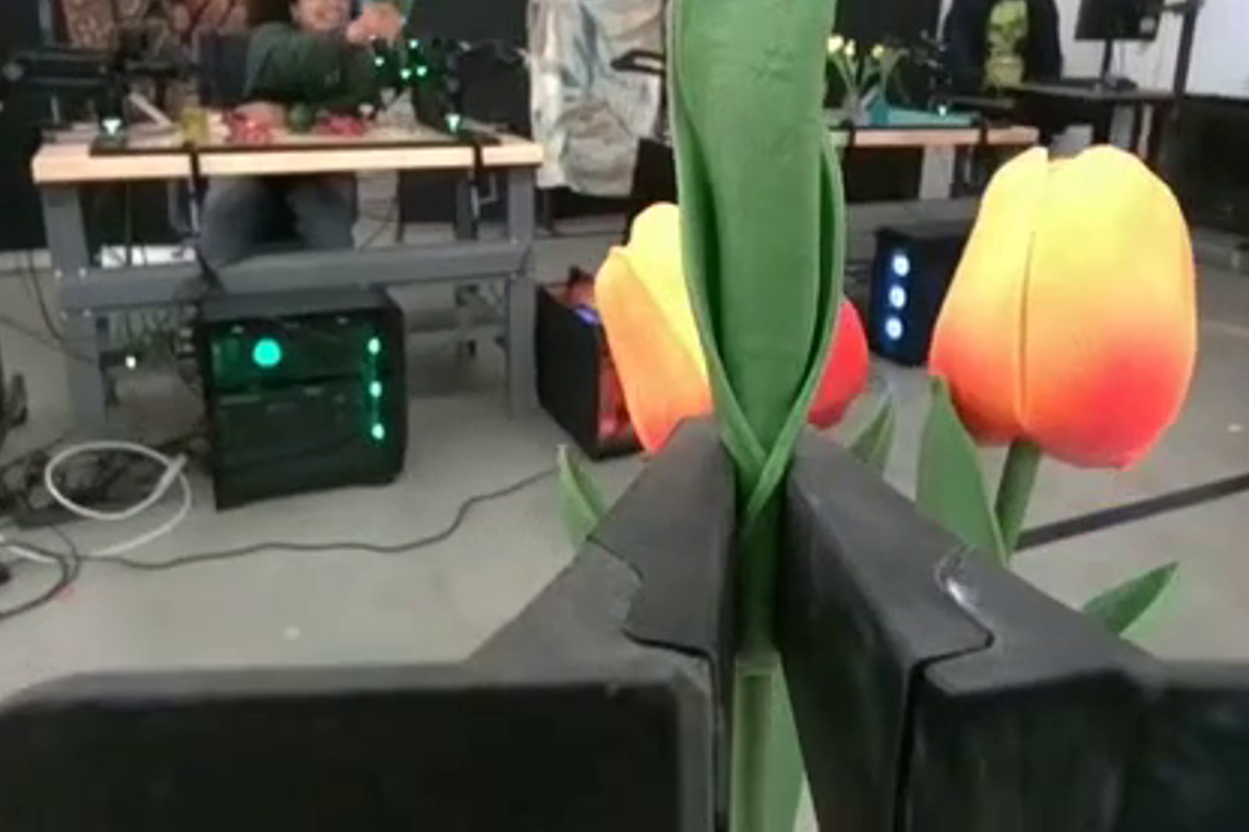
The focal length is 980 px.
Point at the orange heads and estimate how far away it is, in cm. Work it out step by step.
Pixel: (1064, 310)
Edges: (1036, 442), (1123, 152)
Size in the image = √((1123 − 1036)² + (442 − 152)²) = 303 px
True size ≈ 4.1 cm
Distance = focal length × true size ÷ size in the image = 980 × 4.1 ÷ 303 = 13.3 cm
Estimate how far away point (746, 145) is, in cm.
9.0
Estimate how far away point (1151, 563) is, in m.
2.29
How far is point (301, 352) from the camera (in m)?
2.44
